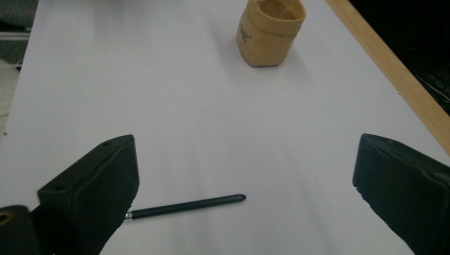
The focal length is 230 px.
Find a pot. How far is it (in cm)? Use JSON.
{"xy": [271, 32], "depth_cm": 27.8}
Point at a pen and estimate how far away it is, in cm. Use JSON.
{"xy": [188, 207], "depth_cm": 20.8}
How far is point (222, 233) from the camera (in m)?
0.20
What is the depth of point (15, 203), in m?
0.18
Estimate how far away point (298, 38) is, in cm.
38.5
